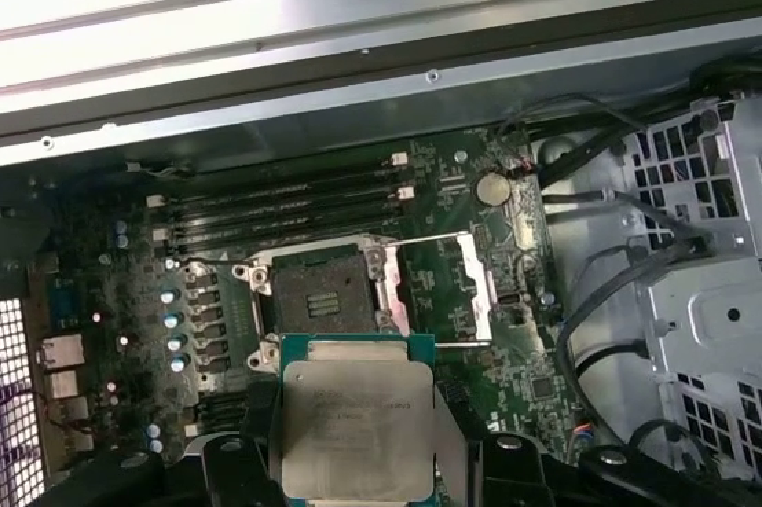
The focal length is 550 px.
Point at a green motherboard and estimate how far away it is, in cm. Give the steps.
Location: (169, 326)
Edges: (85, 338), (553, 286)
Size in the image = √((553 − 85)² + (338 − 286)²) = 471 px
True size ≈ 28.2 cm
Depth = focal length × true size / size in the image = 550 × 28.2 / 471 = 32.9 cm
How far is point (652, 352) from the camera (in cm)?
25.6
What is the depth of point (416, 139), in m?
0.340
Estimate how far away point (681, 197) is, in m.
0.298
